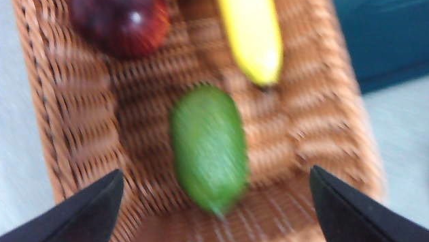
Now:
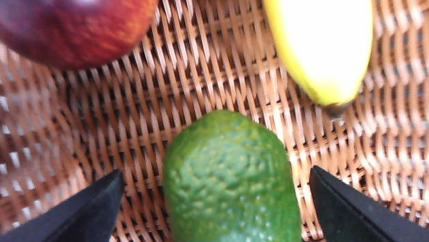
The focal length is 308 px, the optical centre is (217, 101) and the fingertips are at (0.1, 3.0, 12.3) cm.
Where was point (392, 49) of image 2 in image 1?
[294, 59]
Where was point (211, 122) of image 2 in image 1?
[198, 90]
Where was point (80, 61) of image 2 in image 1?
[131, 53]
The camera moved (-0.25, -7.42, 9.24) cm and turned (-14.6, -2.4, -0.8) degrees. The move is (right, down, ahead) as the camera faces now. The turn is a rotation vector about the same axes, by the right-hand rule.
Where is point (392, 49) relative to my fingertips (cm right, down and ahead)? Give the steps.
Same point in image 1: (294, 59)
Lens distortion: small
Without the rotation = (294, 59) rotated by (14.6, 2.4, 0.8) degrees = (315, -25)
Disparity in x = 315 - 392 = -77 px
Pixels from centre = 315 - 217 = 98 px
Depth = (focal length * move right - pixels from centre * move ahead) / disparity = (308 * (-0.25) - 98 * 9.24) / (-77) = (-77 - 905.52) / (-77) = -982.52 / (-77) = 12.8 cm
Right of the camera = (x - centre x) * depth / focal length = (392 - 217) * 12.8 / 308 = 7.3 cm
Down from the camera = (y - centre y) * depth / focal length = (49 - 101) * 12.8 / 308 = -2.2 cm
Offset = (right, down, depth) - fingertips = (7.3, -2.2, 12.8) - (0.1, 3.0, 12.3) = (7.2, -5.2, 0.5) cm
Between the fingers? no
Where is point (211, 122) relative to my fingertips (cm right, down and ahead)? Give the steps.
Same point in image 1: (198, 90)
Lens distortion: small
Without the rotation = (198, 90) rotated by (14.6, 2.4, 0.8) degrees = (211, 9)
Disparity in y = 9 - 122 = -113 px
Pixels from centre = 9 - 101 = -92 px
Depth = (focal length * move down - pixels from centre * move ahead) / disparity = (308 * (-7.42) - (-92) * 9.24) / (-113) = (-2285.36 - (-850.08)) / (-113) = -1435.28 / (-113) = 12.7 cm
Right of the camera = (x - centre x) * depth / focal length = (211 - 217) * 12.7 / 308 = -0.2 cm
Down from the camera = (y - centre y) * depth / focal length = (122 - 101) * 12.7 / 308 = 0.9 cm
Offset = (right, down, depth) - fingertips = (-0.2, 0.9, 12.7) - (0.1, 3.0, 12.3) = (-0.3, -2.1, 0.4) cm
Between the fingers? no
